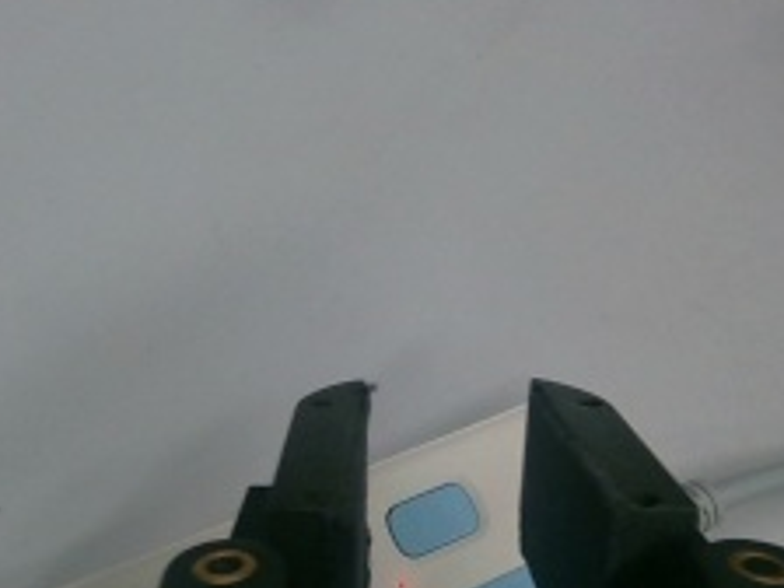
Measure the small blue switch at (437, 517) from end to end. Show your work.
Physical size: about 1.9 cm
Edge pixels: (394, 536), (475, 501)
Size in pixels = sqrt((475 - 394)^2 + (536 - 501)^2) = 88 px
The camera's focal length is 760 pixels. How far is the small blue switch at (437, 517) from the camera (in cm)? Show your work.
Depth = focal length * physical size / size in pixels = 760 * 1.9 / 88 = 16.4 cm
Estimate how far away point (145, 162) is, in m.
0.218
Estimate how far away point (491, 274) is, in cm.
21.8
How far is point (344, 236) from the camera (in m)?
0.217
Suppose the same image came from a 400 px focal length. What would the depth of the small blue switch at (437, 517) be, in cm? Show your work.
Depth = focal length * physical size / size in pixels = 400 * 1.9 / 88 = 8.6 cm
